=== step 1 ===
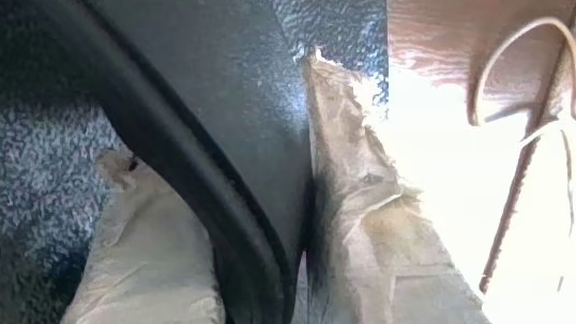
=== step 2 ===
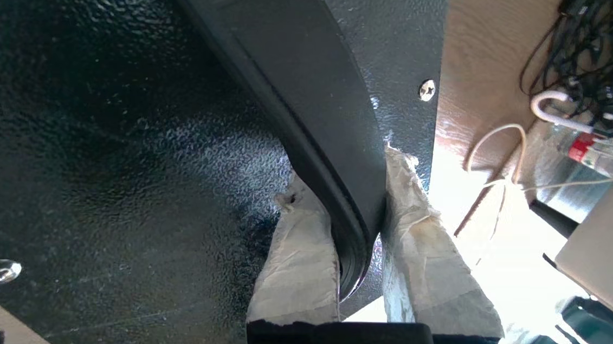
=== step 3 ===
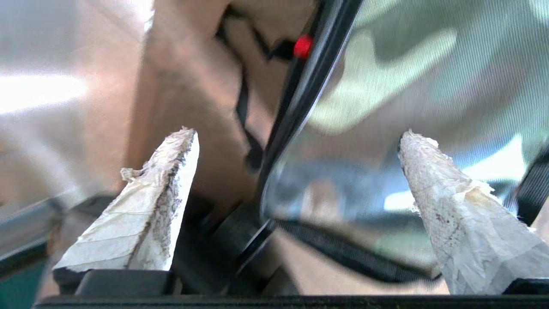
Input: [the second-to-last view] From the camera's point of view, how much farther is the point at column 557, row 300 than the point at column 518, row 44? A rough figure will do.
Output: Approx. 124 cm
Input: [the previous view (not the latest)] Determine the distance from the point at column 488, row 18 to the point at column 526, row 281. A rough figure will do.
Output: Approx. 120 cm
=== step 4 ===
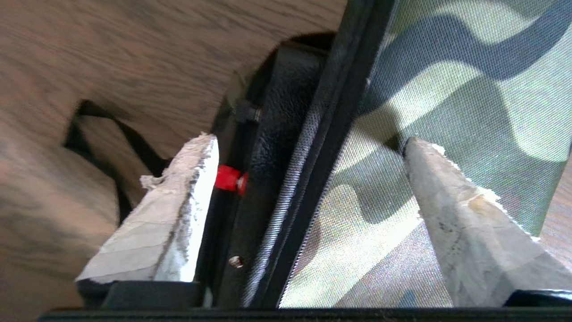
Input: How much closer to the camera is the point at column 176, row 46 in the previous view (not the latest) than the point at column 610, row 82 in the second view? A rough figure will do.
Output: 20 cm
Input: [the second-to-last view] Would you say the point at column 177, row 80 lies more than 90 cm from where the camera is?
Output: No
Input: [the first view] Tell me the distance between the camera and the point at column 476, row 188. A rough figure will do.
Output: Approx. 81 cm
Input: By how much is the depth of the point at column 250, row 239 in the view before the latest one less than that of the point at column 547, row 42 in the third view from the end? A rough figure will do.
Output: 20 cm
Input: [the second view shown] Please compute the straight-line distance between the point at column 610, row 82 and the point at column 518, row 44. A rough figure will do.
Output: Approx. 33 cm
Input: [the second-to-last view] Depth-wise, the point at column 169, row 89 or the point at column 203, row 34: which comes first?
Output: The point at column 203, row 34
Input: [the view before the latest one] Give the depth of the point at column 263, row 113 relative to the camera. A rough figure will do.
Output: Approx. 48 cm
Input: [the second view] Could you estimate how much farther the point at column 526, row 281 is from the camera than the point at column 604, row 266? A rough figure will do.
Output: Approx. 60 cm
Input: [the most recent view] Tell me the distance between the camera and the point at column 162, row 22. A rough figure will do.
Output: Approx. 30 cm
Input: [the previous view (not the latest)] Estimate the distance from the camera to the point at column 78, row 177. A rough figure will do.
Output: Approx. 90 cm
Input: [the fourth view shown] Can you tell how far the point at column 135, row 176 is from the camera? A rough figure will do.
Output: Approx. 34 cm
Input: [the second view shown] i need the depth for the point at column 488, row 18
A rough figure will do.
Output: Approx. 52 cm
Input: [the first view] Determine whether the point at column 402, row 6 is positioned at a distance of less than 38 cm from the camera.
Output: No
